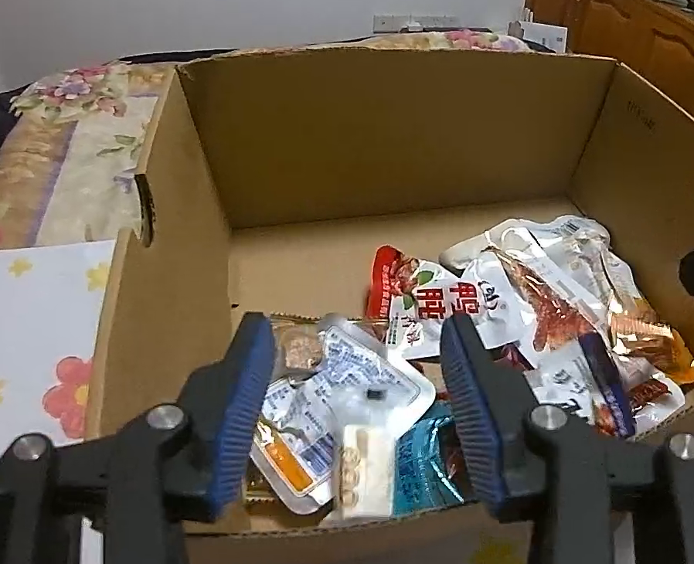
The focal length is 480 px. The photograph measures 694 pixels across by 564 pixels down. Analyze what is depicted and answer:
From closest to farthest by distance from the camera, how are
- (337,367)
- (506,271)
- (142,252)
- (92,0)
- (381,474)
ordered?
(142,252), (381,474), (337,367), (506,271), (92,0)

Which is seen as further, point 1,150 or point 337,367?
point 1,150

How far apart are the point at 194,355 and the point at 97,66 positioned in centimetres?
123.3

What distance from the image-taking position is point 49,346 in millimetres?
250

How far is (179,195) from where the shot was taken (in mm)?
209

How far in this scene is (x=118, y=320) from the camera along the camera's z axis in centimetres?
12.5

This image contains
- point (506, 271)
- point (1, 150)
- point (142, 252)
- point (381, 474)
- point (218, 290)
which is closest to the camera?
point (142, 252)

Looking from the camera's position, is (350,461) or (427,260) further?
(427,260)

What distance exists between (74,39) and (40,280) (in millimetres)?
1894

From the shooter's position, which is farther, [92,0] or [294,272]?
[92,0]

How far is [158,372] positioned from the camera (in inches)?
5.75

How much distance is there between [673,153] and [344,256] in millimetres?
228

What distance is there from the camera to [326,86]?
260 mm

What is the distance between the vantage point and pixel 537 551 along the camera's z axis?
5.4cm

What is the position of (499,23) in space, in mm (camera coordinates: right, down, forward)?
(753, -1241, 1981)

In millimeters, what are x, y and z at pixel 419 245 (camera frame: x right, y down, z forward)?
(49, -25, 320)

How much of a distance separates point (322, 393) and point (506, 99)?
22.0 centimetres

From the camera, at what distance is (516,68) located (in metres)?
0.27

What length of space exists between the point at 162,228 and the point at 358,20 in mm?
2014

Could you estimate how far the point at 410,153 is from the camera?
0.30 meters

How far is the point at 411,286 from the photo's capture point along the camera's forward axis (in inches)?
11.03

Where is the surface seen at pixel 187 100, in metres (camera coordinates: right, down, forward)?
(-0.093, -0.102, 0.248)

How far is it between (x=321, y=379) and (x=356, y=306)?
8.3 centimetres
